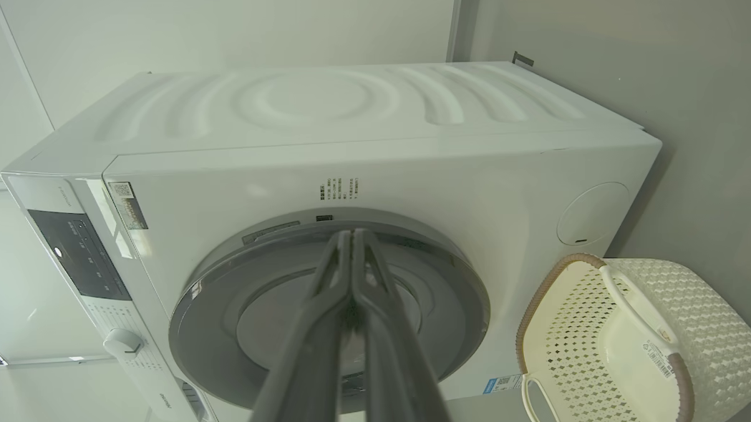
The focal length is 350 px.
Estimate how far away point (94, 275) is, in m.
0.377
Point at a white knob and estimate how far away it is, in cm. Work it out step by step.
Pixel: (123, 342)
Opposite edges: (107, 336), (137, 352)
Span in the image = √((137 - 107)² + (352 - 336)²) = 34 px
Real span ≈ 4.0 cm
Depth = focal length · real span / span in the image = 350 · 4.0 / 34 = 41.2 cm
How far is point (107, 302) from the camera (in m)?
0.396
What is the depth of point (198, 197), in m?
0.336
